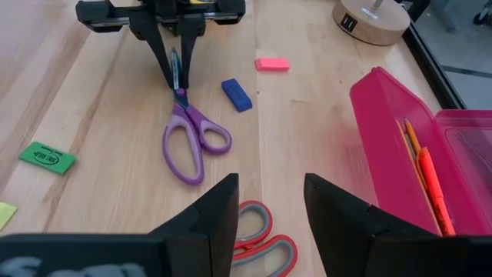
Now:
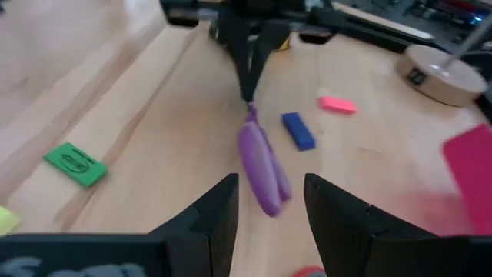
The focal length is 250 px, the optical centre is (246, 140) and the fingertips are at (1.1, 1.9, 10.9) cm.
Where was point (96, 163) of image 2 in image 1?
[64, 154]
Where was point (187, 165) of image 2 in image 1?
[142, 144]
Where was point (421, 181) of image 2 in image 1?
[344, 121]
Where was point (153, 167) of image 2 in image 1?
[113, 149]
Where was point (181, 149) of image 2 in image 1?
[135, 131]
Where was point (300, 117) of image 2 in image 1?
[237, 82]
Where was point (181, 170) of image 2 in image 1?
[138, 149]
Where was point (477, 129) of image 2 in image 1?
[372, 74]
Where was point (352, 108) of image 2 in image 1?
[286, 64]
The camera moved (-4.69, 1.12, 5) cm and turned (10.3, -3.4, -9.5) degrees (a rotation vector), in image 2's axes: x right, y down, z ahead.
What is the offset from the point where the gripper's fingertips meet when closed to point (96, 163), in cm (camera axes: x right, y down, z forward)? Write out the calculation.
Same point in image 1: (64, 154)
Lens distortion: small, but the point shifts too little to triangulate reliably
Depth by eye ~ 19.4 cm
Right of the camera ~ -11.8 cm
Down from the camera ~ 1.8 cm
Offset = (right, down, depth) - fingertips = (-11.8, 1.8, 19.4) - (1.1, 1.9, 10.9) = (-12.9, -0.1, 8.5) cm
Would the fingertips close on that exact spot? no
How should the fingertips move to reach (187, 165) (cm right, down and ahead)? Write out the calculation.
Same point in image 1: (142, 144)
Lens distortion: small
With the camera's turn undone = (142, 144) rotated by (-10.3, 3.4, 9.5) degrees = (155, 173)
Shift in x = 155 - 187 = -32 px
Pixels from centre = 155 - 246 = -91 px
Depth = (focal length * move right - pixels from centre * move ahead) / shift = (250 * (-4.69) - (-91) * 5) / (-32) = (-1172.5 - (-455)) / (-32) = -717.5 / (-32) = 22.4 cm
Right of the camera = (x - centre x) * depth / focal length = (187 - 246) * 22.4 / 250 = -5.3 cm
Down from the camera = (y - centre y) * depth / focal length = (165 - 140) * 22.4 / 250 = 2.2 cm
Offset = (right, down, depth) - fingertips = (-5.3, 2.2, 22.4) - (1.1, 1.9, 10.9) = (-6.4, 0.3, 11.5) cm
Would the fingertips close on that exact spot? no
